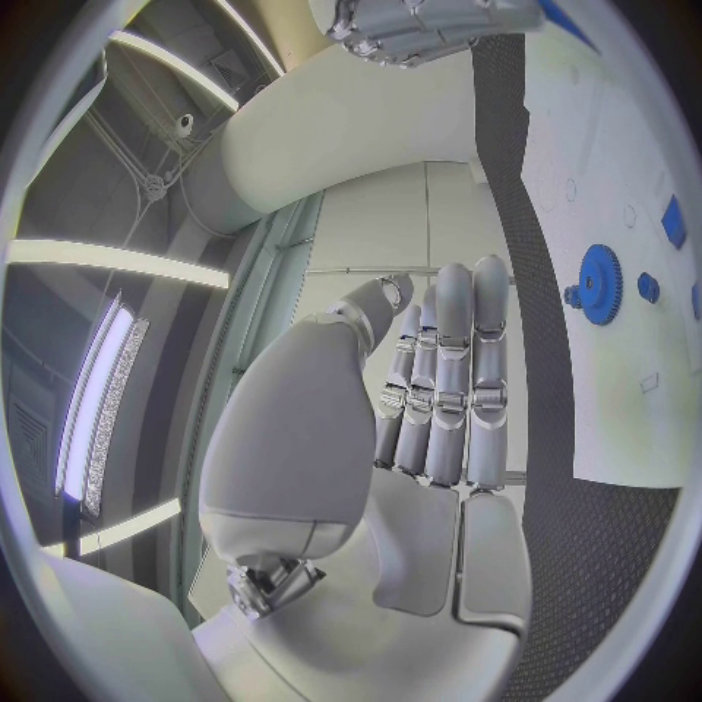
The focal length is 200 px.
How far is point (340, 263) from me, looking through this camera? 131 cm
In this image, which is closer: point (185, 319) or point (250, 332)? point (185, 319)
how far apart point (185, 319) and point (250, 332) 60 cm
